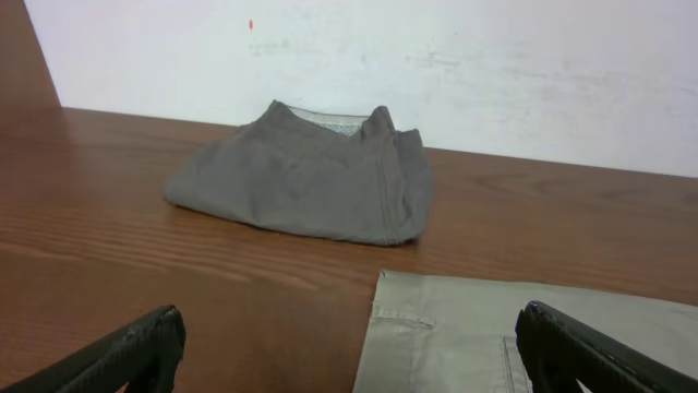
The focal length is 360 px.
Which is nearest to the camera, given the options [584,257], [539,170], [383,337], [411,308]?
[383,337]

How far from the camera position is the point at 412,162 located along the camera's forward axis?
49.2cm

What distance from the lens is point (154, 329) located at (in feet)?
0.264

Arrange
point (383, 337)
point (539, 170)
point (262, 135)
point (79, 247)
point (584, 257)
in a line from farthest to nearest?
point (539, 170)
point (262, 135)
point (584, 257)
point (79, 247)
point (383, 337)

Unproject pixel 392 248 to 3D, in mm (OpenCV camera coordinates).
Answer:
(43, 54, 378)

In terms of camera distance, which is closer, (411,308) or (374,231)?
(411,308)

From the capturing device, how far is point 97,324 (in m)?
0.273

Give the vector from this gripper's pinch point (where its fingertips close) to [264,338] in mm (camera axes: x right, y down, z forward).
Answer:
(-67, 76, 180)

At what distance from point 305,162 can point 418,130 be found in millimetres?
188

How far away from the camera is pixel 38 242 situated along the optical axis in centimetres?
34.0

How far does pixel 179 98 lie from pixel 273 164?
0.272 meters

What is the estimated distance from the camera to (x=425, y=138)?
0.596 metres

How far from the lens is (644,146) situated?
0.571 meters

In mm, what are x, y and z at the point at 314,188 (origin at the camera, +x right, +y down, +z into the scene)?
(-45, -11, 428)

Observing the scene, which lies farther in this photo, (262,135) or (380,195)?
(262,135)

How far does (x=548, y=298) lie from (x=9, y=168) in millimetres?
646

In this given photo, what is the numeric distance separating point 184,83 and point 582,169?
678mm

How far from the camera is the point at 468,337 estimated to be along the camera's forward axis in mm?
291

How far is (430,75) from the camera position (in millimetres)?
541

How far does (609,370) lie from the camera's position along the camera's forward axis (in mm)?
64

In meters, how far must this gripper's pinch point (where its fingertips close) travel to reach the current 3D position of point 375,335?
0.207

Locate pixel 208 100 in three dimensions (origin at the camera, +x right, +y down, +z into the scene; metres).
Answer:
(-0.241, -0.162, 0.594)

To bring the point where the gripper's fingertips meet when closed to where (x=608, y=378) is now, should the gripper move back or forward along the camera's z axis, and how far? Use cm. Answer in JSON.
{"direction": "back", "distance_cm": 3.1}

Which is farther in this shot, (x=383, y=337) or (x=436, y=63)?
(x=436, y=63)

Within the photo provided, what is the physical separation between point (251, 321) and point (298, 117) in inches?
14.09

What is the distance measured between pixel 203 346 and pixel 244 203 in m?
0.158

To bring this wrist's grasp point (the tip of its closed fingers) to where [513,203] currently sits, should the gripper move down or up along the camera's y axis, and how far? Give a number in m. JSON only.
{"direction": "up", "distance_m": 0.025}
